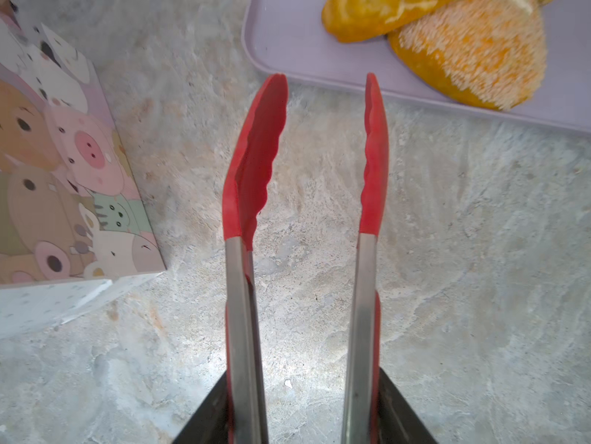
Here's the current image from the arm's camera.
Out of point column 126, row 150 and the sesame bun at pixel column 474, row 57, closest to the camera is the sesame bun at pixel column 474, row 57.
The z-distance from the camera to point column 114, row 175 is 217mm.
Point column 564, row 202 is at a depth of 189mm.
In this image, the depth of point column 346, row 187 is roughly 212mm.
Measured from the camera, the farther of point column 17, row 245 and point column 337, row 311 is point column 337, row 311.
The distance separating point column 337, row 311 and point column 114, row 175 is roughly 216mm.
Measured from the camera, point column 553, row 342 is 179mm away.
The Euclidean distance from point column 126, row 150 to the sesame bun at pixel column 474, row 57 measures 288mm.
